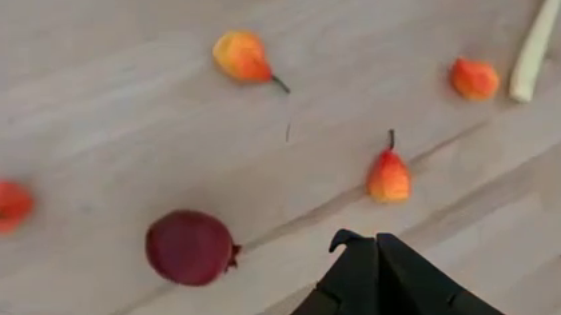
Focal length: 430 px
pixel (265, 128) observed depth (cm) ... 29
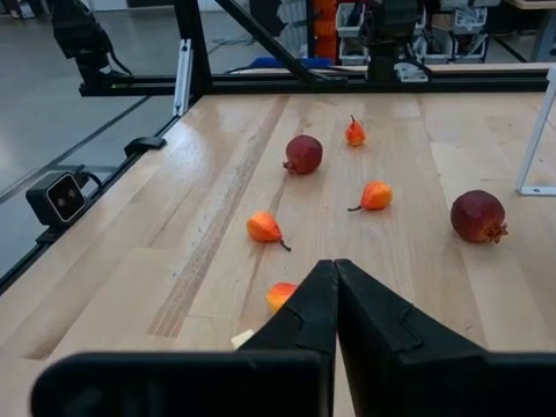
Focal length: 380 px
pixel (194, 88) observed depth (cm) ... 76
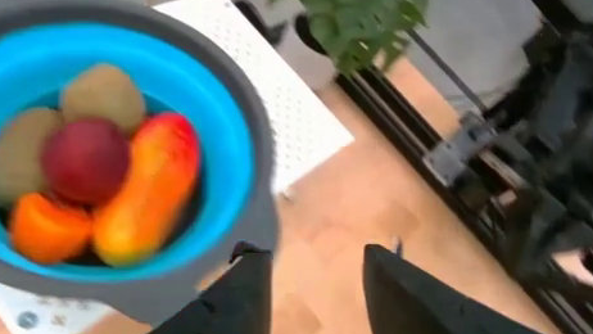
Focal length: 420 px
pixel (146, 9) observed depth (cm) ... 29
